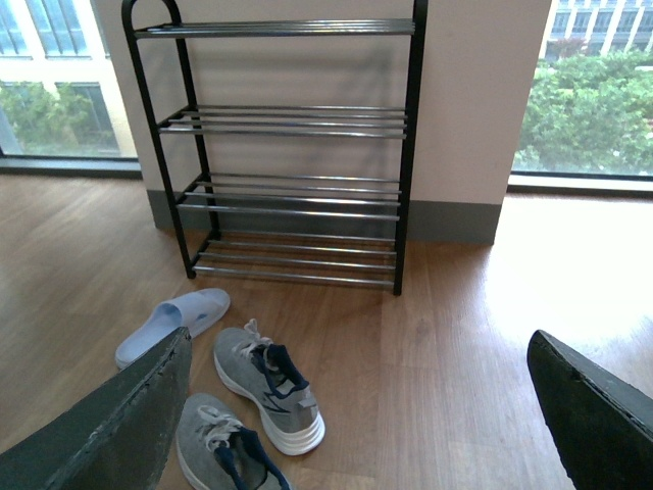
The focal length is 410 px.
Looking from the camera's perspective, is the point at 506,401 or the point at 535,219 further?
the point at 535,219

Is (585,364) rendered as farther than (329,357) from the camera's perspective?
No

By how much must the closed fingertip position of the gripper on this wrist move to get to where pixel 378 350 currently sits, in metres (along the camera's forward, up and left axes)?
(0.675, -0.170, -0.090)

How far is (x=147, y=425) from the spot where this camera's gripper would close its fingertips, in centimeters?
4.9

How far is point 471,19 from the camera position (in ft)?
2.581

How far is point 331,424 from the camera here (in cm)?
65.2

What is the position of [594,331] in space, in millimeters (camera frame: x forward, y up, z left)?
(812, -164, -540)

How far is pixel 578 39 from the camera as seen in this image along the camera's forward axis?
1.219 metres

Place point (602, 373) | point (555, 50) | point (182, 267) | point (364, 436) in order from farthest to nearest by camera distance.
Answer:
1. point (555, 50)
2. point (182, 267)
3. point (364, 436)
4. point (602, 373)

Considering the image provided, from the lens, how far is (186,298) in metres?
0.822

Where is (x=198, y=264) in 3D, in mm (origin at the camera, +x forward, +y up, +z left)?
(1028, -38, 325)

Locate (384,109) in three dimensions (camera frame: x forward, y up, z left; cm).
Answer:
(88.4, 30.5, -12.5)

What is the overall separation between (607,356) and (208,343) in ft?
2.483

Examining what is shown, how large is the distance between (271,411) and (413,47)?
602mm

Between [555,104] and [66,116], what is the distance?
5.841 feet

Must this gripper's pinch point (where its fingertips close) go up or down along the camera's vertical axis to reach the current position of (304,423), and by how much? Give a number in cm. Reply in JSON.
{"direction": "down", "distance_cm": 23.5}

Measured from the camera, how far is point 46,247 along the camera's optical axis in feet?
3.585

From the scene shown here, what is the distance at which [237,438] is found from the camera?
21.95 inches

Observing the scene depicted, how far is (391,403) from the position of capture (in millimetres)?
682

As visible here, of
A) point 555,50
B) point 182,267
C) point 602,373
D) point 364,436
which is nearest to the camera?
point 602,373

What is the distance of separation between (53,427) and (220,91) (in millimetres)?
944

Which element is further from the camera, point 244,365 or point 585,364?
point 244,365

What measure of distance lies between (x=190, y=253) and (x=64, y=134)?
3.244 ft

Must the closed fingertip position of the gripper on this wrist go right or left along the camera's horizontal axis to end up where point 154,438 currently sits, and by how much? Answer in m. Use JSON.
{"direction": "left", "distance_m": 0.043}

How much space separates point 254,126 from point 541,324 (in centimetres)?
75.8

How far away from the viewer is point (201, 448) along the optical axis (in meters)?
0.563

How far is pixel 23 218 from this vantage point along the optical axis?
4.033 feet
